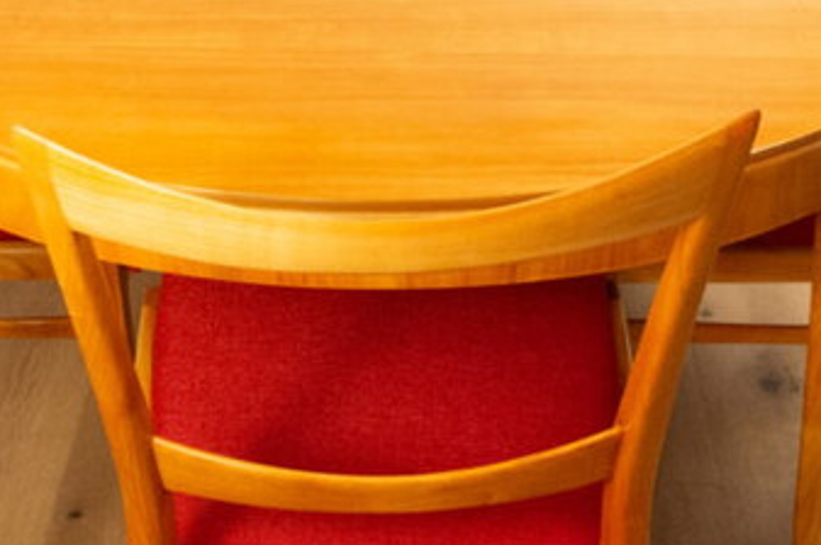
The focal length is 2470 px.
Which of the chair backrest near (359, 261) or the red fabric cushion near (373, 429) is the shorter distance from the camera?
chair backrest
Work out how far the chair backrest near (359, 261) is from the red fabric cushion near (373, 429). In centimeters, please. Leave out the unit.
46.0
